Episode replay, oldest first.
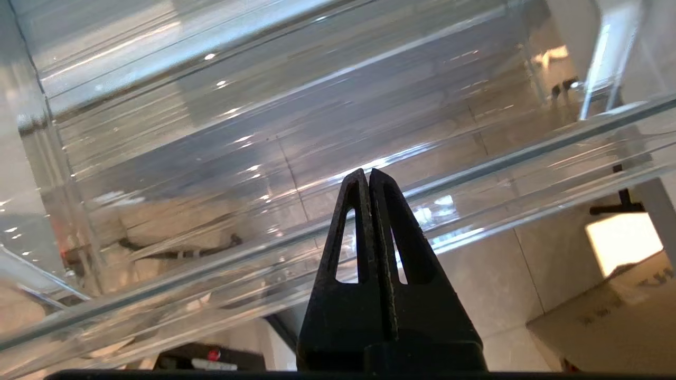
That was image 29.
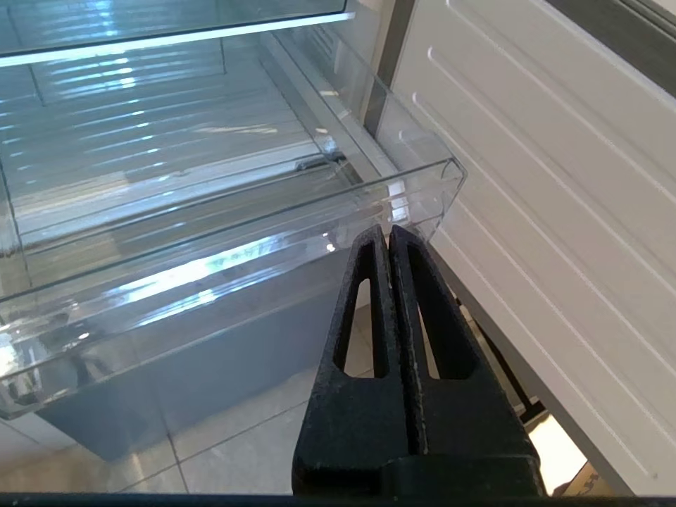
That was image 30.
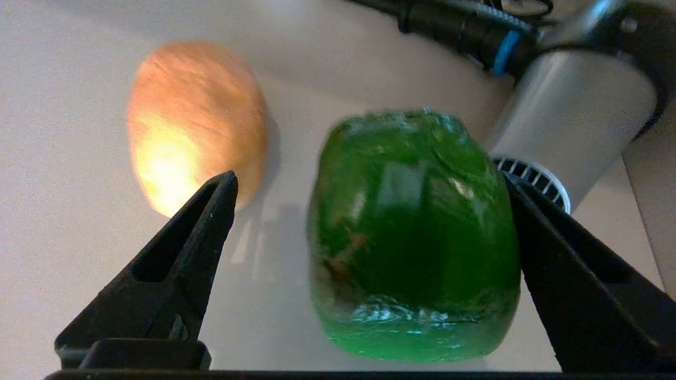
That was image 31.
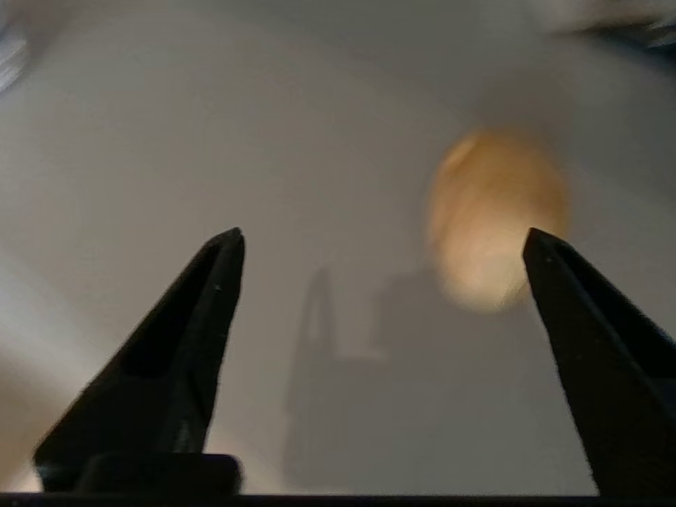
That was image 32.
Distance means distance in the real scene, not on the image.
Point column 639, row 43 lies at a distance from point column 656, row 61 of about 1.7 centimeters.
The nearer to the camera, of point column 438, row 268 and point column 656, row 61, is point column 438, row 268.
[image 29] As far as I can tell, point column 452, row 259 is 108.0 centimeters from the camera.
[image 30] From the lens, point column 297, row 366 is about 119.4 centimeters away.
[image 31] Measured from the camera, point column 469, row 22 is 24.0 centimeters away.
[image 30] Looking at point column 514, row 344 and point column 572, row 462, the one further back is point column 572, row 462.
